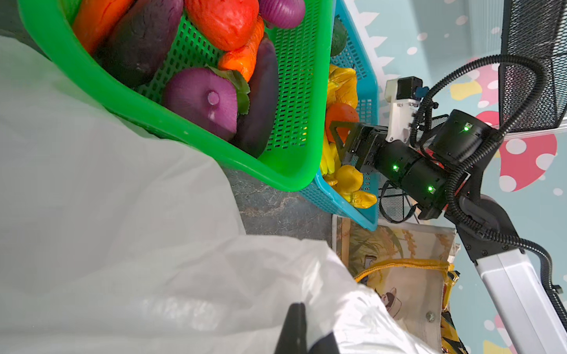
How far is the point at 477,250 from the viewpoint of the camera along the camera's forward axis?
30.4 centimetres

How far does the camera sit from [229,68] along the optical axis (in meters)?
0.309

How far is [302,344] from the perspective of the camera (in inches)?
2.94

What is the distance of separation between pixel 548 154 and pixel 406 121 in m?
0.611

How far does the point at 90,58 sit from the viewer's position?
0.151m

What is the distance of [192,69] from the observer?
25.3cm

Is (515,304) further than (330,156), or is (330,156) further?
(330,156)

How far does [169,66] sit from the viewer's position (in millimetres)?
283

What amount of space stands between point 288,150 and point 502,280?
11.57 inches

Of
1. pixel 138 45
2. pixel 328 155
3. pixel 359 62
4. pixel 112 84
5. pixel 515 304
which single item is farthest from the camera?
pixel 359 62

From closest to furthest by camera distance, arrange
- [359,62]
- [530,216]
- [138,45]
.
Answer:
[138,45] < [359,62] < [530,216]

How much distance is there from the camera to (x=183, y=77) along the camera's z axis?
0.811 feet

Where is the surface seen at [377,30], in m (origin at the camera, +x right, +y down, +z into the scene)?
(0.195, -0.281, 0.514)

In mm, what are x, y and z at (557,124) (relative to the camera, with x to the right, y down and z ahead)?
(479, -85, 415)

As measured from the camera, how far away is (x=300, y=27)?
1.303 feet

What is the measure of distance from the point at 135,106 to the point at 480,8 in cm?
58.7

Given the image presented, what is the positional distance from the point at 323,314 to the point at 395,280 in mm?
424

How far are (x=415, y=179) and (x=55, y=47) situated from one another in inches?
14.72

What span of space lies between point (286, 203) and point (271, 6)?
27.5 centimetres

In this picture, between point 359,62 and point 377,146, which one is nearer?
point 377,146

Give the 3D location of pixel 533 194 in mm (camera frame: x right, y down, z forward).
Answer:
(681, 46, 660)

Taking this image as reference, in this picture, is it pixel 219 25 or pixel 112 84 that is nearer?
pixel 112 84

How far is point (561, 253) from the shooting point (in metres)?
0.594
